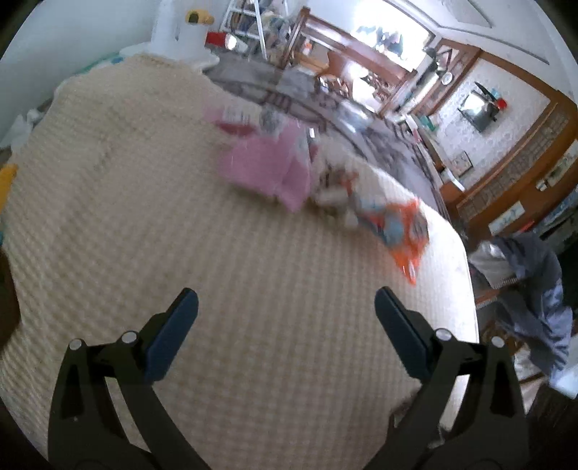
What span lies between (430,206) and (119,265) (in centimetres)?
51.2

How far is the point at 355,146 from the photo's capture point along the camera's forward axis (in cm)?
38.3

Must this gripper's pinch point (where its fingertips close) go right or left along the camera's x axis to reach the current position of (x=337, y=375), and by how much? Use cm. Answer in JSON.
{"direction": "right", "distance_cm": 4.3}

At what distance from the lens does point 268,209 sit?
0.220 m

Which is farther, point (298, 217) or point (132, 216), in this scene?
point (298, 217)

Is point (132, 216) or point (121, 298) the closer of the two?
point (121, 298)

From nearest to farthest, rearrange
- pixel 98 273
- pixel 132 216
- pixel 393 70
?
pixel 98 273 → pixel 132 216 → pixel 393 70

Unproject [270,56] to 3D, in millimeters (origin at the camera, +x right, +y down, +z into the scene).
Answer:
(-95, -954, 978)

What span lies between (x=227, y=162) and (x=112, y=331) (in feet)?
0.552

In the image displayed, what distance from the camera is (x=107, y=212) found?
147mm

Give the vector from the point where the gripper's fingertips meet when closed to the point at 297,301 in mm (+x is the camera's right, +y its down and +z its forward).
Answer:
(8, 28, 50)

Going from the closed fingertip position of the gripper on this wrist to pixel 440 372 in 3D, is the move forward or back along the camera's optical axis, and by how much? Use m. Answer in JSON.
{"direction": "back", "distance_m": 0.085}

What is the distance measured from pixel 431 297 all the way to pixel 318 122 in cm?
34.8

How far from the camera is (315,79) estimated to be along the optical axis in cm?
56.4

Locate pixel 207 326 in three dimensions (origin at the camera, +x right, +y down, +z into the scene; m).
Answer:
(-0.058, 0.072, 0.142)

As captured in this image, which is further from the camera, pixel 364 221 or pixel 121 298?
pixel 364 221

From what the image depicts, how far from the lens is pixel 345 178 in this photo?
0.703 feet

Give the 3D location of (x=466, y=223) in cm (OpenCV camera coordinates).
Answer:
(199.9, -3.1, 189.4)

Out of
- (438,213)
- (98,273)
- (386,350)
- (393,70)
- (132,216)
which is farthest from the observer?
(393,70)

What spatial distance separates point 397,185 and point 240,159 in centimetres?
30.1

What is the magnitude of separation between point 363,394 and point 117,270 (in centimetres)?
23.2

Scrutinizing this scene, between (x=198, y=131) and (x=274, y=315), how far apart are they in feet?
0.742

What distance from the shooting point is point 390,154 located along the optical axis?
0.441m

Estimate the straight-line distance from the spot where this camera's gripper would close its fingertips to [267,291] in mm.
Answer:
51

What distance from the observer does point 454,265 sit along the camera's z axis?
0.320 m

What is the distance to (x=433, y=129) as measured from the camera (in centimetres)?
282.7

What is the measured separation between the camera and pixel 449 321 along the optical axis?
241 millimetres
